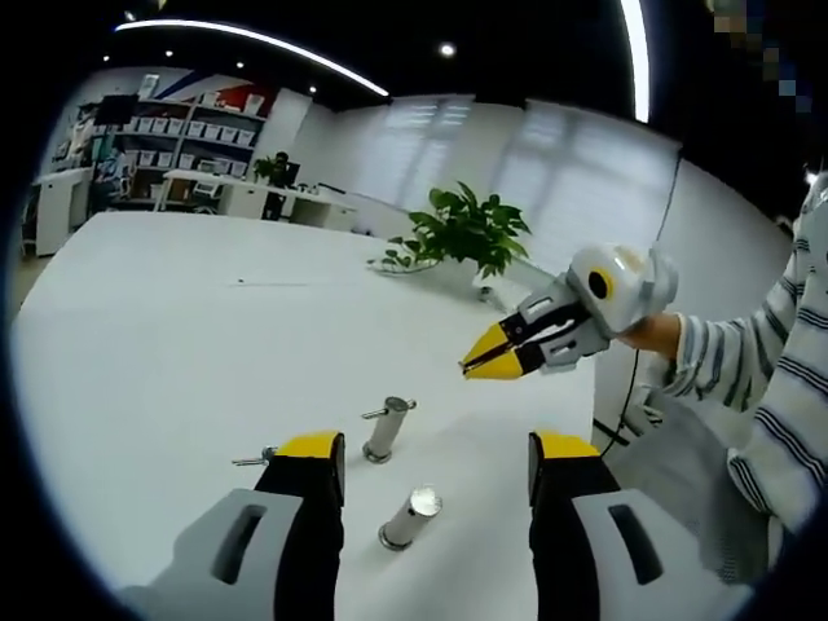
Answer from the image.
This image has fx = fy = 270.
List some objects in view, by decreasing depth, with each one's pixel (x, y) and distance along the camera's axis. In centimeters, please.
- white window blind: [406, 157]; 318.8 cm
- black monitor: [293, 168]; 282.2 cm
- green potted plant: [269, 168]; 237.5 cm
- white window blind: [578, 179]; 208.1 cm
- white desk: [239, 198]; 198.5 cm
- green potted plant: [461, 228]; 81.3 cm
- silver metal cylinder: [390, 419]; 19.9 cm
- silver metal cylinder: [423, 503]; 12.9 cm

